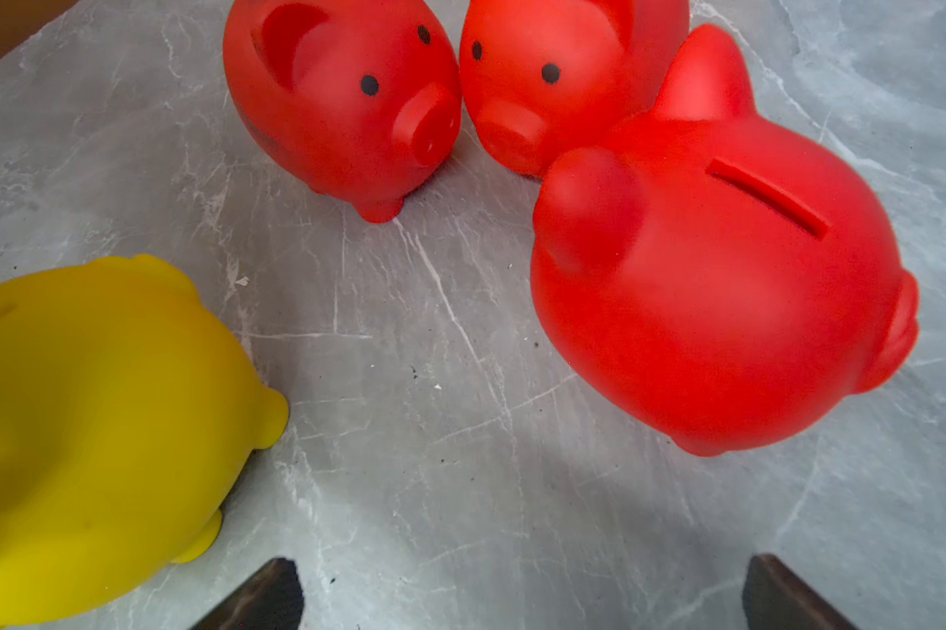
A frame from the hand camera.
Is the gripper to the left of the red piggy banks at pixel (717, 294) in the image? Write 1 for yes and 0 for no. 1
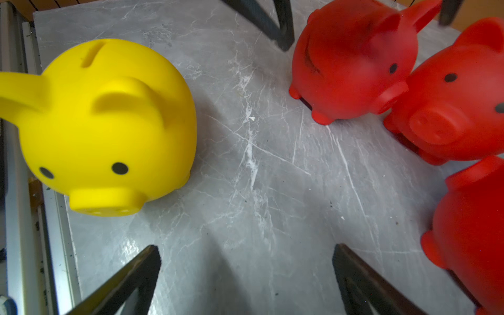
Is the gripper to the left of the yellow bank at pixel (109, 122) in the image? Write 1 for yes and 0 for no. 0
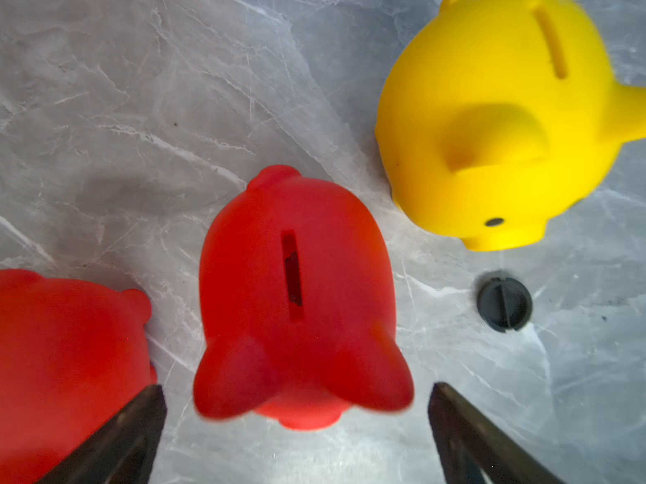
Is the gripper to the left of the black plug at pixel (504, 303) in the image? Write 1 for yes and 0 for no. 1
